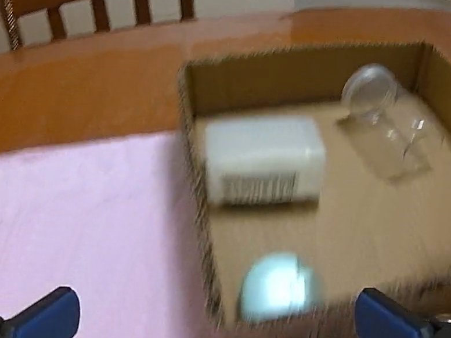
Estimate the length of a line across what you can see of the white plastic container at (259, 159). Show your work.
Real span ≈ 6.6 cm
Opposite edges: (263, 116), (267, 204)
Span in pixels = √((267 − 263)² + (204 − 116)²) = 88 px
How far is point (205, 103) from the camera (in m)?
0.385
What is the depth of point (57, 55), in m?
0.525
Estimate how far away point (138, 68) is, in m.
0.485
